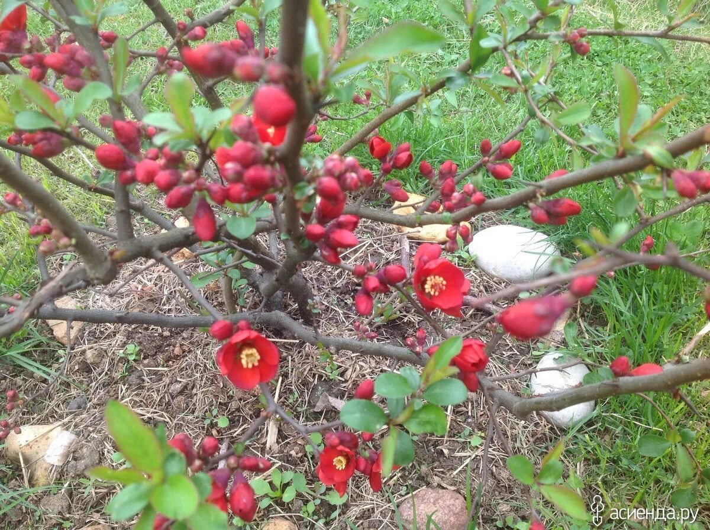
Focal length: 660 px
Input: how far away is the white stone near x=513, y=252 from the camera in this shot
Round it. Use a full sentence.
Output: From the viewpoint of this photo, the white stone near x=513, y=252 is 0.81 meters away.
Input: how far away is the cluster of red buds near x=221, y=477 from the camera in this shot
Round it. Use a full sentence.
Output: From the viewpoint of this photo, the cluster of red buds near x=221, y=477 is 0.40 meters away.
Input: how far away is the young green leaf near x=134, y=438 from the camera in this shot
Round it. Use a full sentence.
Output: From the viewpoint of this photo, the young green leaf near x=134, y=438 is 0.32 meters away.
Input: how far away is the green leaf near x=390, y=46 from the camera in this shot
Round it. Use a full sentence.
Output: From the viewpoint of this photo, the green leaf near x=390, y=46 is 0.29 meters away.
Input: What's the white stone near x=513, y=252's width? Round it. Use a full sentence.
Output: The real-world width of the white stone near x=513, y=252 is close to 0.07 meters.
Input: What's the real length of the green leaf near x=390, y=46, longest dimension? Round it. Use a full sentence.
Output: The maximum extent of the green leaf near x=390, y=46 is roughly 0.05 meters.
